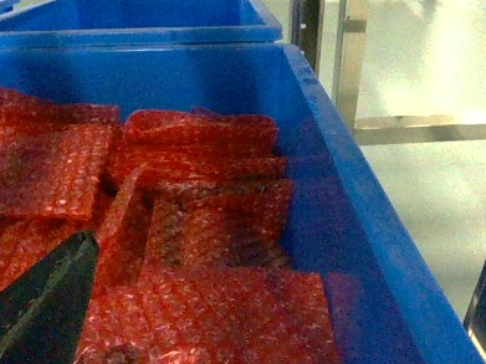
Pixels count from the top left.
Check: the red bubble-wrap pouches at 192,235 lies to the left of the end effector?
a: Yes b: No
a
Looking down the gripper's axis, how far ahead of the tips is the red bubble-wrap pouches at 192,235?
a: 7.0 cm b: 11.9 cm c: 4.1 cm d: 20.2 cm
d
